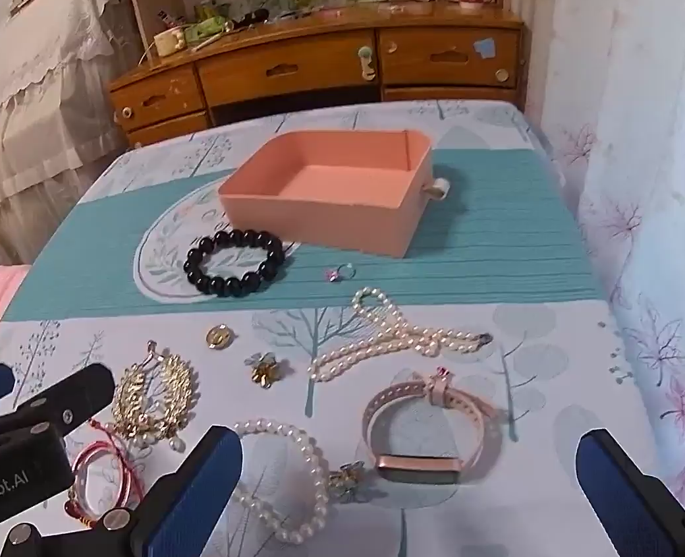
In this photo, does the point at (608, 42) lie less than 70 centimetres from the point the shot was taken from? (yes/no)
yes

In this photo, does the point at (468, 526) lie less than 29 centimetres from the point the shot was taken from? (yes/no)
yes

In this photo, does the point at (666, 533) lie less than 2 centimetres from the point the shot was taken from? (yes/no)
no

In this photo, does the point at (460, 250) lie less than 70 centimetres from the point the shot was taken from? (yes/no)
yes

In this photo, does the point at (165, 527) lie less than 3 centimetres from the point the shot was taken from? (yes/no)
no

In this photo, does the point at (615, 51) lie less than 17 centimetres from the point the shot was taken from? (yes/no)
no

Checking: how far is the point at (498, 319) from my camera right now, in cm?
roughly 29.3 centimetres

